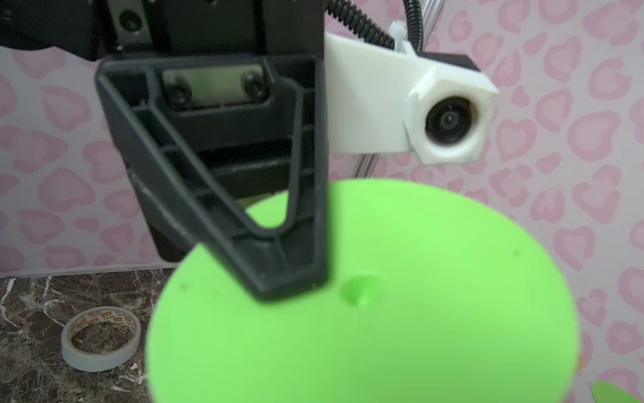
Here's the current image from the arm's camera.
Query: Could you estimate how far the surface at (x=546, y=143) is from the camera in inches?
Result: 21.9
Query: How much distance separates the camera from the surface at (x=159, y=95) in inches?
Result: 4.0
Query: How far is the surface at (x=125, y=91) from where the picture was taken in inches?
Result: 4.1
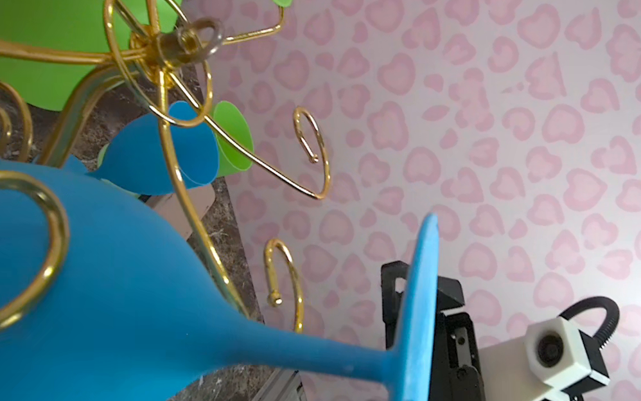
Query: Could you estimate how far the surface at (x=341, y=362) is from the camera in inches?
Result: 4.3
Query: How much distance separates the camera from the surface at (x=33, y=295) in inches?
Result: 4.4
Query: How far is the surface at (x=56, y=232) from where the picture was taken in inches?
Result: 4.8
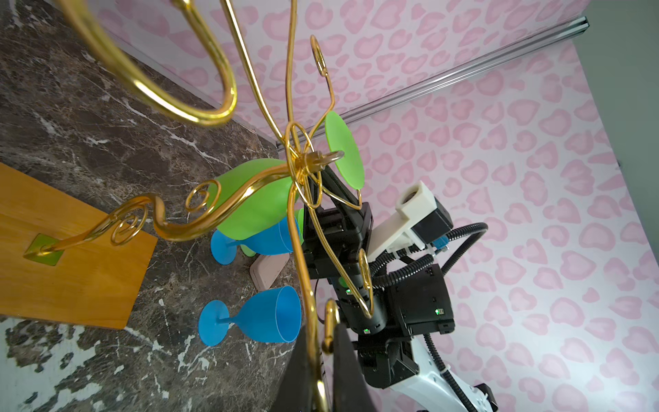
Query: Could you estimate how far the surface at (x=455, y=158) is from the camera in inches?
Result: 28.7
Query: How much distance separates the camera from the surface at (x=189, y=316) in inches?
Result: 15.7
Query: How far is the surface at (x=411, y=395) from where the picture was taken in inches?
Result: 11.8
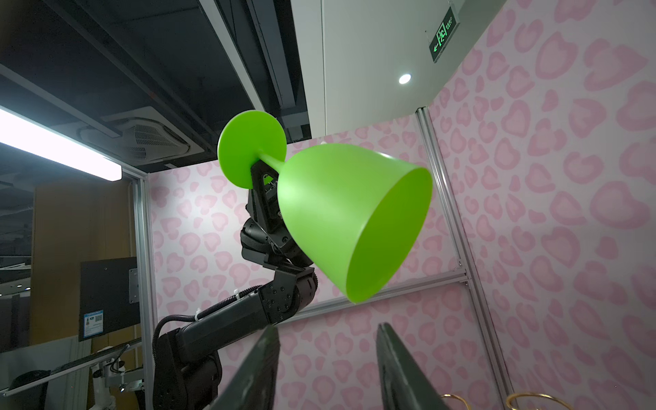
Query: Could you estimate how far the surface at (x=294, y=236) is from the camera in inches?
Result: 6.1
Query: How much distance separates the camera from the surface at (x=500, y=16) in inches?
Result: 19.9
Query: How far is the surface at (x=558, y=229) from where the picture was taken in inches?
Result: 18.2
